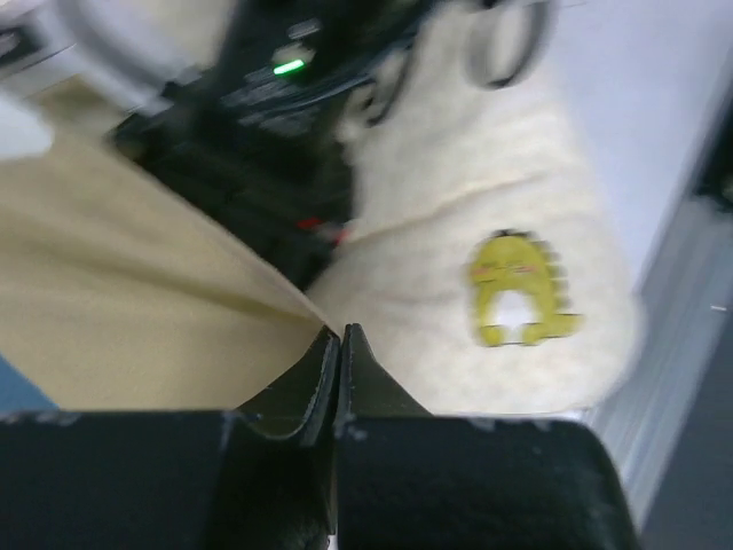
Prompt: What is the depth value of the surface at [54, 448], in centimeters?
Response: 3.2 cm

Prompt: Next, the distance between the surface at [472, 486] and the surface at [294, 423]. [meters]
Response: 0.044 m

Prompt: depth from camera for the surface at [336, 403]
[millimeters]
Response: 87 mm

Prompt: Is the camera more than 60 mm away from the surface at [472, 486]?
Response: nope

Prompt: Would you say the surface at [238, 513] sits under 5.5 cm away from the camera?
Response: yep

